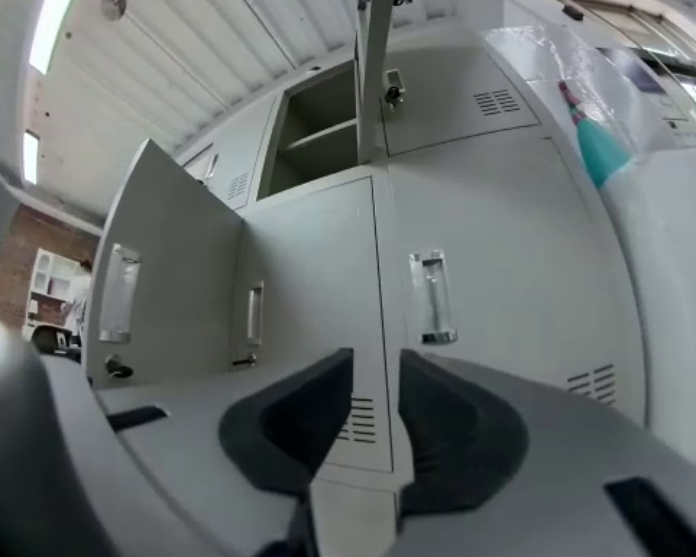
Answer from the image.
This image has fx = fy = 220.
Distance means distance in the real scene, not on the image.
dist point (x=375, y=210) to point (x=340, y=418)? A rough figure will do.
I get 27 centimeters.
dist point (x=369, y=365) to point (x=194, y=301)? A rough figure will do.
I get 28 centimeters.
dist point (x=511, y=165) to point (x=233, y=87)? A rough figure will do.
I get 209 centimeters.
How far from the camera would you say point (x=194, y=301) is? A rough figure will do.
The depth is 32 centimeters.
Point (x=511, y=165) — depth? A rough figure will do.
The depth is 22 centimeters.
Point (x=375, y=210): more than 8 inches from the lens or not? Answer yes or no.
Yes
